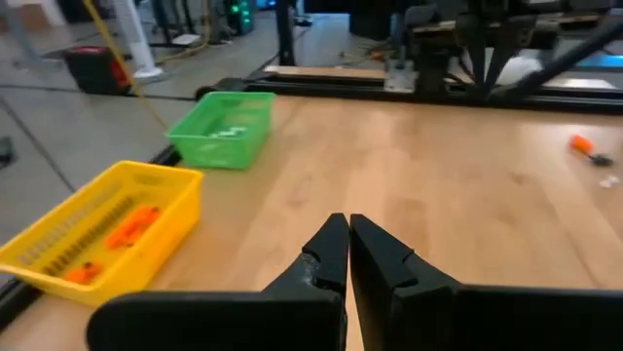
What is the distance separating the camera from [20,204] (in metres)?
1.659

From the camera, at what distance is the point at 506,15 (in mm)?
313

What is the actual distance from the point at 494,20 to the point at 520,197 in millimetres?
199

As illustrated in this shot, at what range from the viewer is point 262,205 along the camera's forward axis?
37.6 cm

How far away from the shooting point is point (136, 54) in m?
3.175

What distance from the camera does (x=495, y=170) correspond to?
16.29 inches

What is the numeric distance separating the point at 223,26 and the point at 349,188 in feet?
13.012

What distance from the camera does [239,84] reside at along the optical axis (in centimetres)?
65.2

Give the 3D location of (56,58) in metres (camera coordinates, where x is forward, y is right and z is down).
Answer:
(3.612, -2.975, -1.403)

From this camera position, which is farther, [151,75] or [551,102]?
[151,75]

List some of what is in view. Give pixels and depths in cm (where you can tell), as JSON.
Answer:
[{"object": "yellow plastic mesh bin", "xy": [107, 239]}, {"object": "green plastic bin", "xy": [224, 127], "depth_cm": 53.1}]

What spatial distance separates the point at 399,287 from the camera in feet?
0.194

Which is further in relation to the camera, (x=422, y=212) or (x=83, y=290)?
(x=422, y=212)

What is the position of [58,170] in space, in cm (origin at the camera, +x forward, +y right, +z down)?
(190.2, -155.5, -5.7)

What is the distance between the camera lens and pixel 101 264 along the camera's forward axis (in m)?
0.308

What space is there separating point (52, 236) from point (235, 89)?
0.418 metres

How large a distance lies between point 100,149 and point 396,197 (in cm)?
229.5

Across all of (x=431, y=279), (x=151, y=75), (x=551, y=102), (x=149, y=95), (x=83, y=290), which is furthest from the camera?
(x=151, y=75)
